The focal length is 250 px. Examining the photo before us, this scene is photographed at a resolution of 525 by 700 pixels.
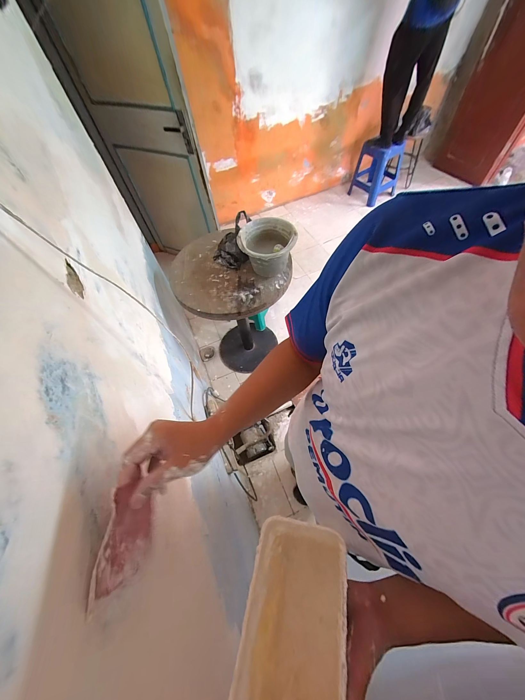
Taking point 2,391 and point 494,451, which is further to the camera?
point 2,391

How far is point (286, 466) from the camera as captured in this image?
1.388 meters

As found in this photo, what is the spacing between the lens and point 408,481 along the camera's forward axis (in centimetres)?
21.3

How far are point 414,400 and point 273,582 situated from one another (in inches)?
13.30

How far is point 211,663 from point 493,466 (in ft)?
1.880

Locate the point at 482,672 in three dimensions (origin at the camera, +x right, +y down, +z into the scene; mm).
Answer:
(297, 434, 331)

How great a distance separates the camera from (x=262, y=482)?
135.3cm

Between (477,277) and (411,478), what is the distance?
6.49 inches

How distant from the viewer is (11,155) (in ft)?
1.303

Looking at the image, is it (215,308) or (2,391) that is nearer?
(2,391)

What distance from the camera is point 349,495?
30.1cm

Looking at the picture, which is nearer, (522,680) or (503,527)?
(503,527)

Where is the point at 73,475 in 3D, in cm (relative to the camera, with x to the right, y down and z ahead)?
(-20.7, 13.7, 27.0)

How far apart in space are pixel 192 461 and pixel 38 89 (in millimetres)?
1220

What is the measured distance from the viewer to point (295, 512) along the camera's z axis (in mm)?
1277

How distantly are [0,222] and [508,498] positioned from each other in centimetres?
57.3

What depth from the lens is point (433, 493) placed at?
193 millimetres

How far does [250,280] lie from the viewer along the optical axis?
3.716 ft

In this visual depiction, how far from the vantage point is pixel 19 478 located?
213 millimetres

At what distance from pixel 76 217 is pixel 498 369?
2.516ft

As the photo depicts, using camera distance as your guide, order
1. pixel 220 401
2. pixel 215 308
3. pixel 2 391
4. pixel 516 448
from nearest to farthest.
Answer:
pixel 516 448 < pixel 2 391 < pixel 215 308 < pixel 220 401

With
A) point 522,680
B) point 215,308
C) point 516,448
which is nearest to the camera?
point 516,448

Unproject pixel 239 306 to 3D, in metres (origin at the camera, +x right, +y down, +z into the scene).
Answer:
(-0.100, -0.185, 1.058)
